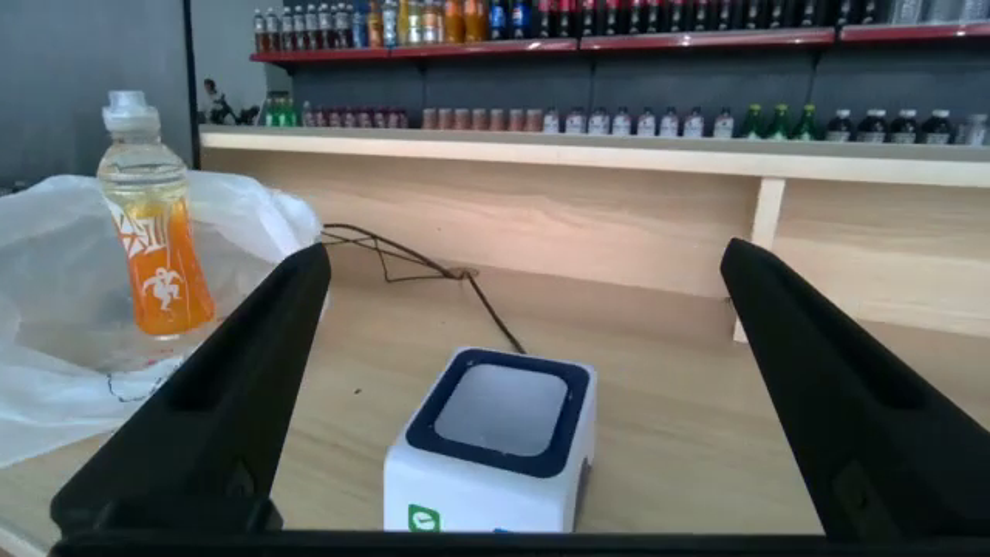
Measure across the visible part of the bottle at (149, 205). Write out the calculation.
True span ≈ 22.7 cm
Edges: (121, 92), (182, 332)
Span in the image = √((182 − 121)² + (332 − 92)²) = 248 px
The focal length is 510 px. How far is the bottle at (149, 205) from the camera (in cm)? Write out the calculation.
Depth = focal length × true span / span in the image = 510 × 22.7 / 248 = 46.7 cm
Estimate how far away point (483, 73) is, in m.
2.150
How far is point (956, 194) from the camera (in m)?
0.459
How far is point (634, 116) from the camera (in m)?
1.996
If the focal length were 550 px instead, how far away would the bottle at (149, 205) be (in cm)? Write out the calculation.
Depth = focal length × true span / span in the image = 550 × 22.7 / 248 = 50.3 cm
